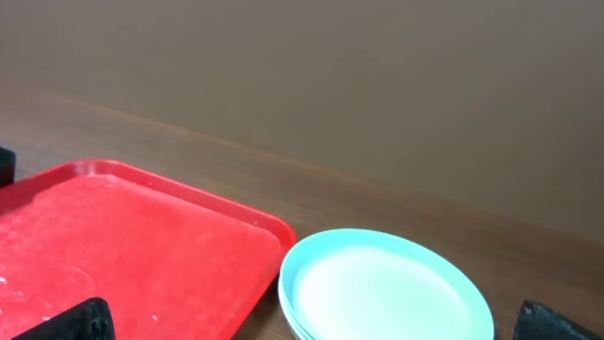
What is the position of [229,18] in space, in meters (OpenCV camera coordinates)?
(-0.107, -0.225, 0.620)

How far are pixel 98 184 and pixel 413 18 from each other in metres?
0.437

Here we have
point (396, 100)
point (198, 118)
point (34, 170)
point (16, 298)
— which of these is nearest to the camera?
point (16, 298)

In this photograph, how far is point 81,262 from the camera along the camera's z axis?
14.26 inches

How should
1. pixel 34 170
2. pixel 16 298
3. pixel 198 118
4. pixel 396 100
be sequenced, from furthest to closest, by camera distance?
pixel 198 118 → pixel 396 100 → pixel 34 170 → pixel 16 298

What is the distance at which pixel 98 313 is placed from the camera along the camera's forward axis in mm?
90

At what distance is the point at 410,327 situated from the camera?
13.66 inches

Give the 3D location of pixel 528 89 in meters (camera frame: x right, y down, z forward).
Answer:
(0.294, -0.105, 0.528)

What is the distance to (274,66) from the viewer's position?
626mm

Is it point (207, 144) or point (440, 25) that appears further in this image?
point (207, 144)

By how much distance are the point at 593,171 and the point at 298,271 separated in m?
0.434

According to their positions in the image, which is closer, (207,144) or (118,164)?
(118,164)

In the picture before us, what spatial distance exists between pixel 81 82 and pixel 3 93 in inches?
4.74

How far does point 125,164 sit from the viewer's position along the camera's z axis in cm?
50.2

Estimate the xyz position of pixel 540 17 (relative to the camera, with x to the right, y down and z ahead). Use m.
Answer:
(0.290, -0.186, 0.493)

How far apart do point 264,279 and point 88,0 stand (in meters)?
0.583

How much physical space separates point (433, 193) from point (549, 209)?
160 mm

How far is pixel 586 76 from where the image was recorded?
502 millimetres

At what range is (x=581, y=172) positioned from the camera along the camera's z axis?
0.547m

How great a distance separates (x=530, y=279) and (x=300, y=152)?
1.199 feet

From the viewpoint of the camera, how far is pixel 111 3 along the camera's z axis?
675 mm

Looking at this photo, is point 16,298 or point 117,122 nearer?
point 16,298

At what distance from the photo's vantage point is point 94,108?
0.689m
